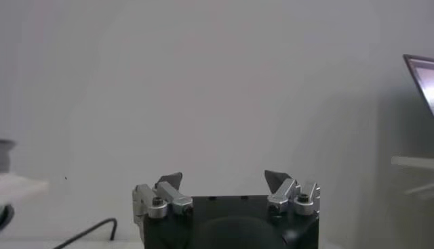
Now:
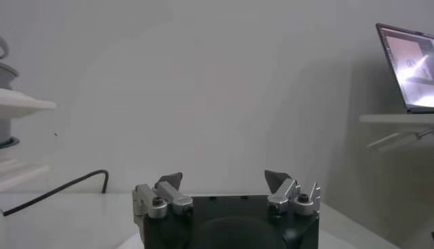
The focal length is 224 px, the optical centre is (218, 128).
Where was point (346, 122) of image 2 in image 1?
[376, 163]
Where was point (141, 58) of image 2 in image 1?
[154, 100]
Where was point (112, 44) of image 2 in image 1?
[126, 87]
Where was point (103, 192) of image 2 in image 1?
[111, 239]
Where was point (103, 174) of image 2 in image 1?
[112, 223]
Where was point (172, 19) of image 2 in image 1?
[186, 61]
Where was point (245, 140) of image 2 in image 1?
[263, 184]
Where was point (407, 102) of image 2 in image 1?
out of view
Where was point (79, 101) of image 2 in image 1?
[91, 144]
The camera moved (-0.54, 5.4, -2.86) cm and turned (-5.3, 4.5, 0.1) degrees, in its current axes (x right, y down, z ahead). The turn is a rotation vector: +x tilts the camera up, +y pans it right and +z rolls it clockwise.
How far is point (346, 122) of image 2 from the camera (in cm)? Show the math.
Match in image 1: (376, 163)
Lens distortion: small
Corrected for the turn = (376, 163) rotated by (5.3, -4.5, -0.1) degrees = (350, 141)
Parallax in y = 141 − 122 = 19 px
Pixels from centre = 141 − 128 = 13 px
Depth = (focal length × move down − pixels from centre × move ahead) / parallax = (224 × 5.4 − 13 × (-2.86)) / 19 = (1209.6 − (-37.18)) / 19 = 1246.78 / 19 = 65.6 cm
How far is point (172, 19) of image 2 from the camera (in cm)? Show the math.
Match in image 1: (186, 61)
Lens distortion: small
Corrected for the turn = (186, 61) rotated by (5.3, -4.5, -0.1) degrees = (166, 37)
Parallax in y = 37 − 19 = 18 px
Pixels from centre = 37 − 128 = -91 px
Depth = (focal length × move down − pixels from centre × move ahead) / parallax = (224 × 5.4 − (-91) × (-2.86)) / 18 = (1209.6 − 260.26) / 18 = 949.34 / 18 = 52.7 cm
